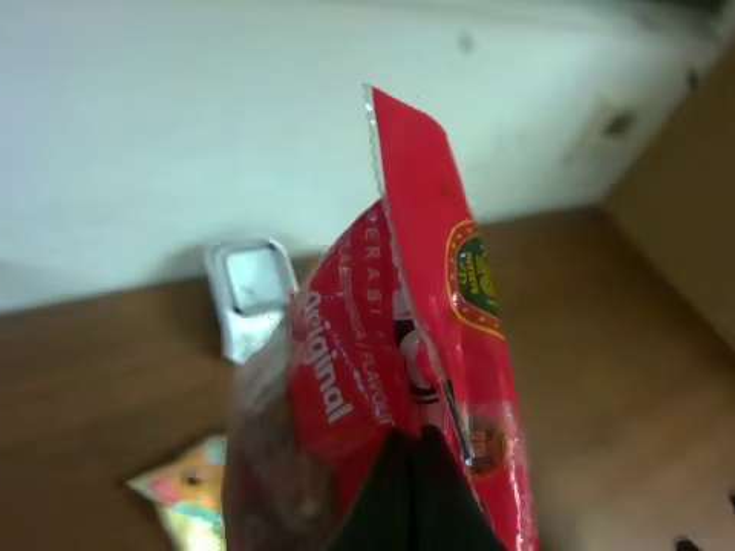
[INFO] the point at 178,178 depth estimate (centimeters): 53.4
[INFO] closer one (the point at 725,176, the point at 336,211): point at 336,211
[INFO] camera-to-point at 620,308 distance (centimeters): 85.2
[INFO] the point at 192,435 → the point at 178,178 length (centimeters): 26.8
